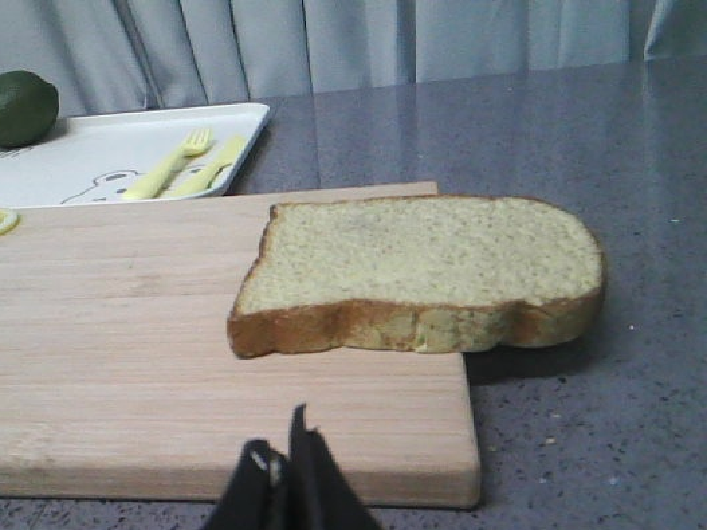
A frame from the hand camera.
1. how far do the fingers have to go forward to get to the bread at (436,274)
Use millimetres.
152 mm more.
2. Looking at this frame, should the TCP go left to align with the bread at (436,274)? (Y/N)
N
